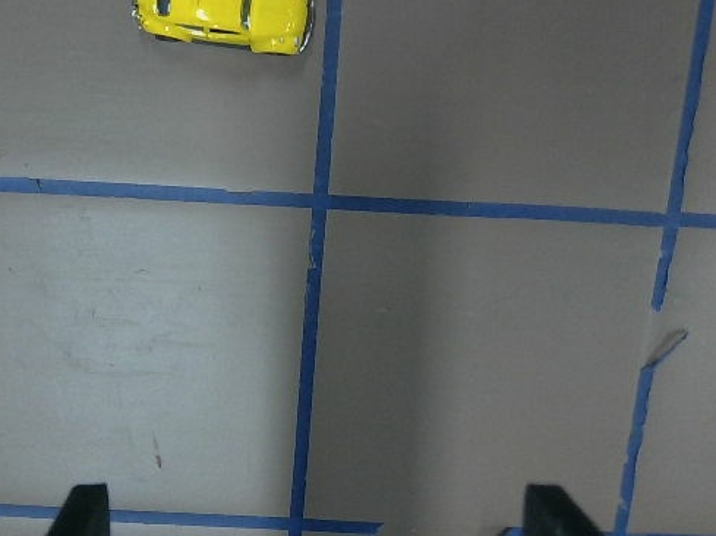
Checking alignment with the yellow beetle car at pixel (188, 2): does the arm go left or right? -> Left
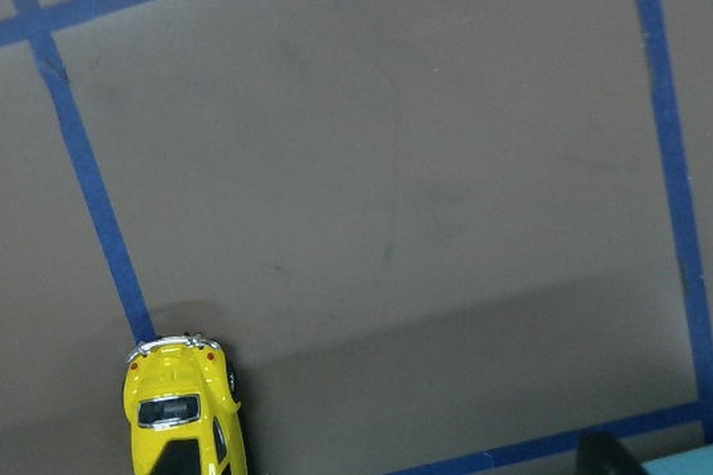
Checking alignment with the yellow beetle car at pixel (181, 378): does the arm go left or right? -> Left
